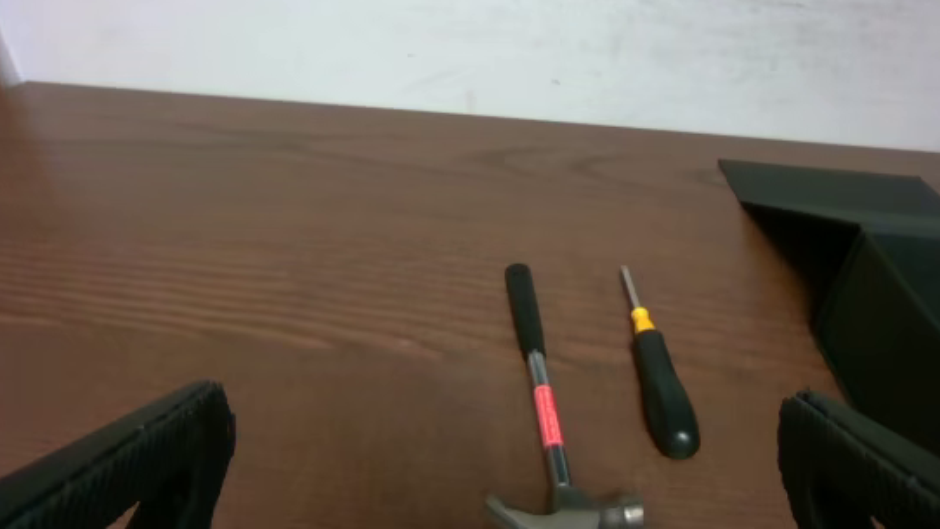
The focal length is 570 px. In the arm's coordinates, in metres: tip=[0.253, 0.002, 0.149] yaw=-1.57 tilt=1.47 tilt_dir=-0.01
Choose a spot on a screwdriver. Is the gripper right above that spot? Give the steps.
Screwdriver: pixel (668, 410)
Where the gripper would land: below the picture
Gap right in the picture ≈ 0.089 m
Gap up in the picture ≈ 0.124 m
Picture right, in the arm's axes = (cos(yaw), sin(yaw)) = (cos(-1.57), sin(-1.57)) = (0.001, -1.000)
Picture up, in the arm's axes = (-sin(yaw), cos(yaw)) = (1.000, 0.001)
Move = gap right × picture right + gap up × picture up = 0.089 × (0.001, -1.000) + 0.124 × (1.000, 0.001) = (0.124, -0.089) m
Target = tip + move = (0.253, 0.002) + (0.124, -0.089) = (0.377, -0.087) m
Length of the move = √(0.124² + (-0.089)²) = 0.153 m
Lined up (within 0.02 m)? 0.153 ≥ 0.02, so no
